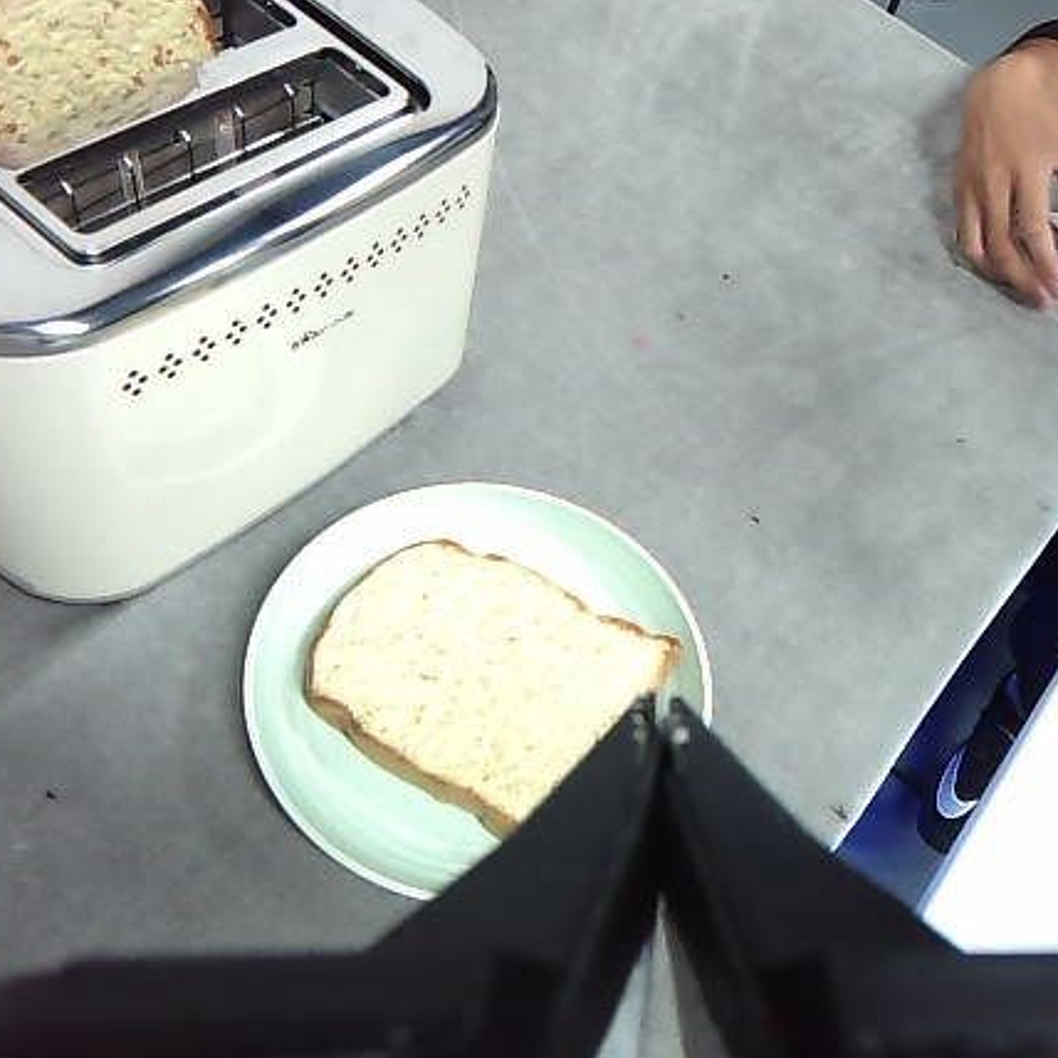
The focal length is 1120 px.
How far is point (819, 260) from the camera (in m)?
0.742
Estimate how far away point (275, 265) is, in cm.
39.4
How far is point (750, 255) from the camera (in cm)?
72.6
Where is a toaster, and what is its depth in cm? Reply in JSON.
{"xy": [127, 339], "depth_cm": 36.4}
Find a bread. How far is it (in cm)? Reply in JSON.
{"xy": [461, 668], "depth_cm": 49.9}
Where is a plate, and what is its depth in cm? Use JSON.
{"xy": [374, 821], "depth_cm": 45.6}
